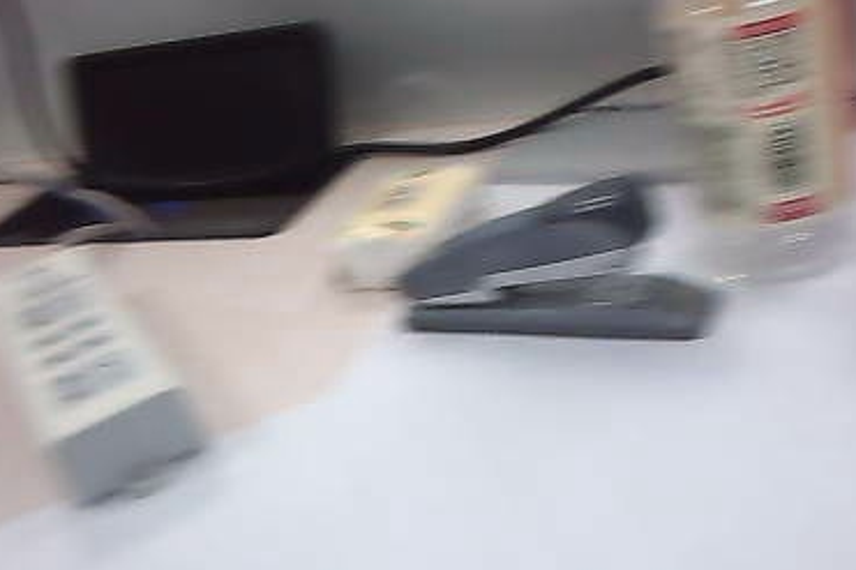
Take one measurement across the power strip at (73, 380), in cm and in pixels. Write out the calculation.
Actual size ≈ 5.7 cm
Opposite edges: (25, 413), (142, 335)
Apparent size = √((142 - 25)² + (413 - 335)²) = 141 px
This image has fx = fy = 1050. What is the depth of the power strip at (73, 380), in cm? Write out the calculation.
Distance = focal length · actual size / apparent size = 1050 · 5.7 / 141 = 42.4 cm
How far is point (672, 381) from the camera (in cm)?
37.7
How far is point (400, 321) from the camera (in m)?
0.468
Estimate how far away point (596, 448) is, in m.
0.354
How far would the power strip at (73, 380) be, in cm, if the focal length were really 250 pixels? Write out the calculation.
Distance = focal length · actual size / apparent size = 250 · 5.7 / 141 = 10.1 cm
